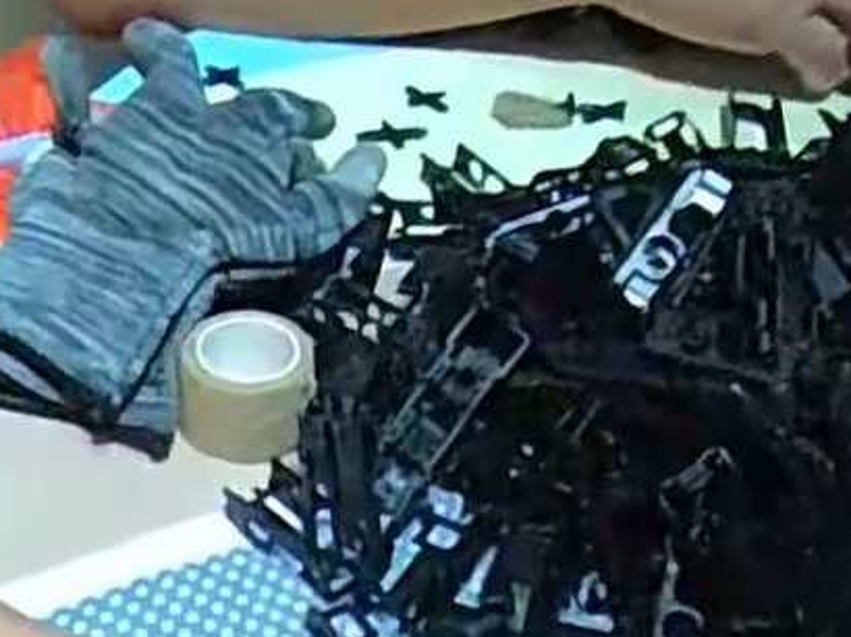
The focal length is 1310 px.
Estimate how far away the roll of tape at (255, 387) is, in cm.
36.4
